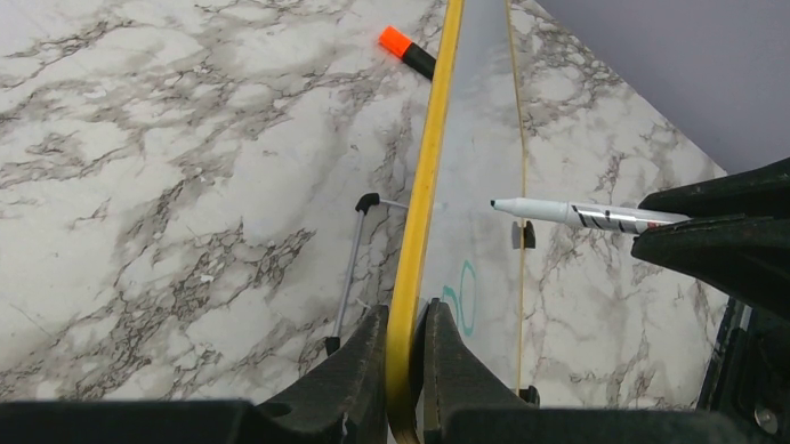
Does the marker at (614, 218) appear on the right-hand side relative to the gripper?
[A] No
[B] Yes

B

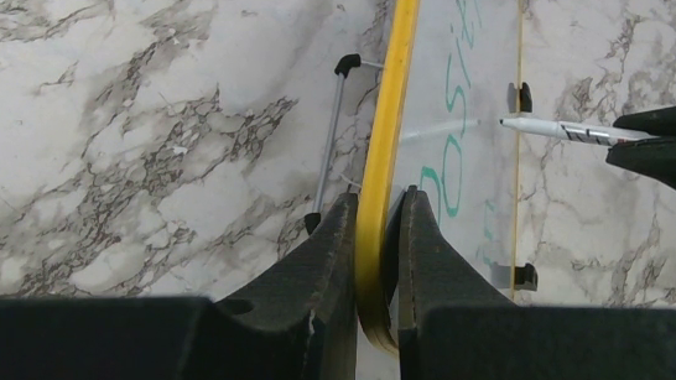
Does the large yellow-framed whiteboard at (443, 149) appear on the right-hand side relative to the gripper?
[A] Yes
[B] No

A

